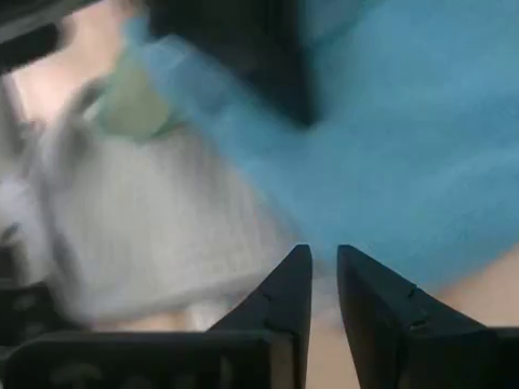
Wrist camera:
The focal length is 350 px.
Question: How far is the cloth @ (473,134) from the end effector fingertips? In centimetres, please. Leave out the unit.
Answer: 8.4

